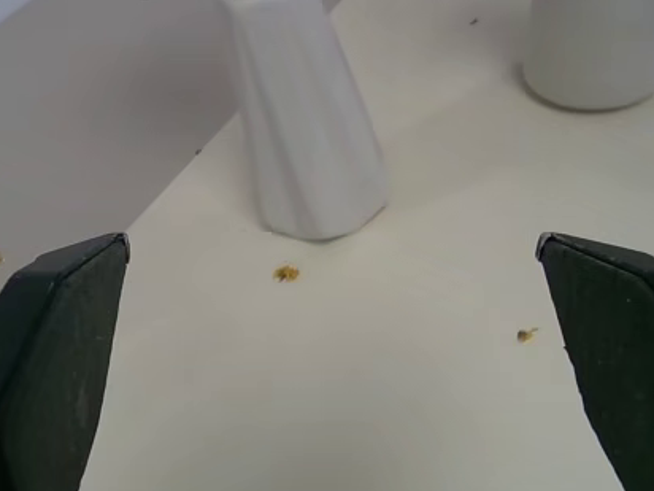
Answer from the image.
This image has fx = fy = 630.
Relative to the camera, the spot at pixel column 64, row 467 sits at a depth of 71 mm.
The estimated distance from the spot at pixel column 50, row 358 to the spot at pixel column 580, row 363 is 74 mm.
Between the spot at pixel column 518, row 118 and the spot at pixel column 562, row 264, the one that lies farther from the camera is the spot at pixel column 518, row 118.
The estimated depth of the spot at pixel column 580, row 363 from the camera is 97 mm.
